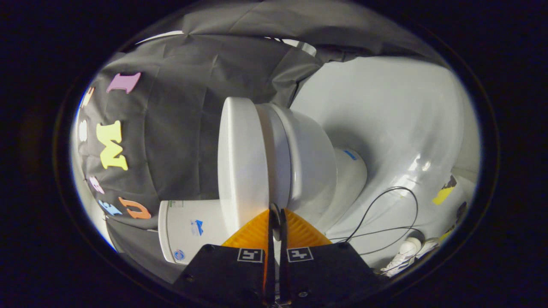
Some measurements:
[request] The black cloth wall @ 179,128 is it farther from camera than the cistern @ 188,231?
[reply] yep
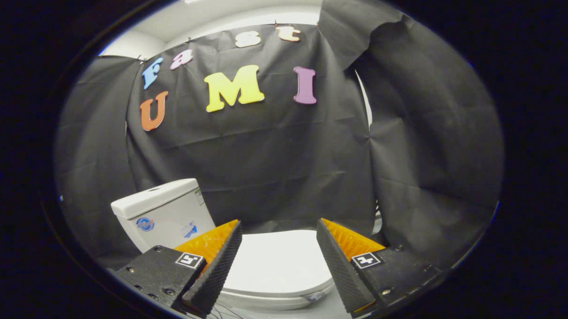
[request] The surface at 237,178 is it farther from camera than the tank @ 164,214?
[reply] yep
